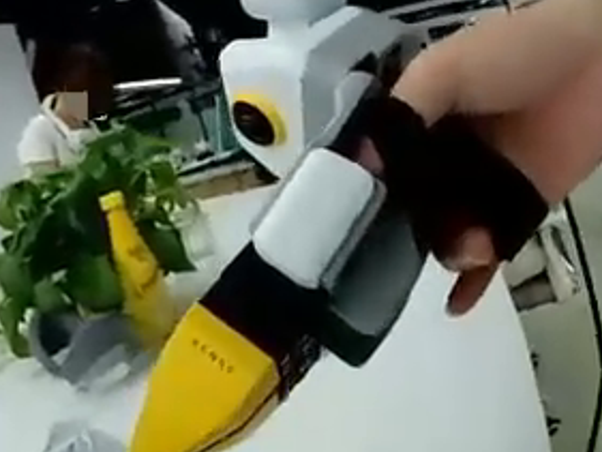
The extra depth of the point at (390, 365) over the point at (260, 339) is 11.9 in.
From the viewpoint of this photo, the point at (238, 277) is 4.5 in away.
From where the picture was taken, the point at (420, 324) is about 18.7 in away.
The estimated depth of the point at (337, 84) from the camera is 5.9 in.
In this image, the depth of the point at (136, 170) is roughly 24.4 in.
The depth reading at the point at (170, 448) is 4.0 in.
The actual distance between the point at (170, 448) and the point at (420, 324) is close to 16.1 in.
